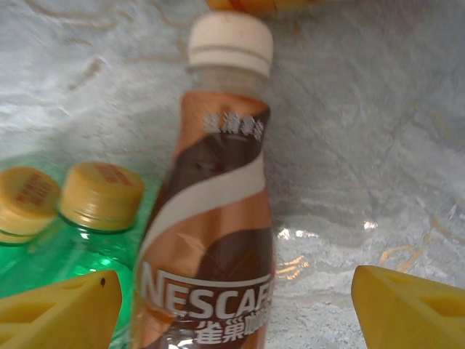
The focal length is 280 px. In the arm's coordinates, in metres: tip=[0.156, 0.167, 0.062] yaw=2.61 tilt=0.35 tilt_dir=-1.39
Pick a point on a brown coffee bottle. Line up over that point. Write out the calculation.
Brown coffee bottle: at (219, 219)
Where the gripper would land: (236, 282)
Offset right in the image ~ -0.005 m
Offset up in the image ~ 0.021 m
Image right, in the arm's axes = (cos(yaw), sin(yaw)) = (cos(2.61), sin(2.61)) = (-0.862, 0.507)
Image up, in the arm's axes = (-sin(yaw), cos(yaw)) = (-0.507, -0.862)
Move = offset right * image right + offset up * image up = -0.005 * (-0.862, 0.507) + 0.021 * (-0.507, -0.862) = (-0.006, -0.021) m
Goal = tip + move = (0.156, 0.167) + (-0.006, -0.021) = (0.150, 0.146) m
Distance to move = sqrt((-0.006)**2 + (-0.021)**2) = 0.022 m
Lined up before the move (within 0.02 m)? 0.022 >= 0.02, so no
